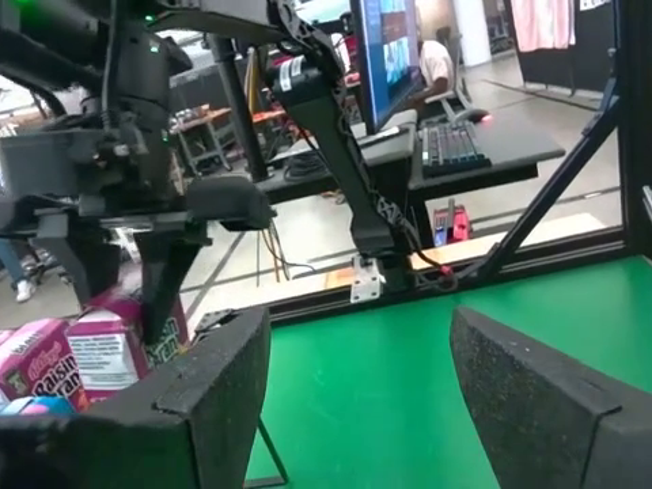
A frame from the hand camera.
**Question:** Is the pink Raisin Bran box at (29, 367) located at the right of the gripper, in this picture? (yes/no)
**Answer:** no

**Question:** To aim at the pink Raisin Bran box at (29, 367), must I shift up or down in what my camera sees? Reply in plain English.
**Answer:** That's a move down.

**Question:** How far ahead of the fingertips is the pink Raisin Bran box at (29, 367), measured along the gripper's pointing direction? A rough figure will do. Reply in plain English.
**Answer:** 15 centimetres forward.

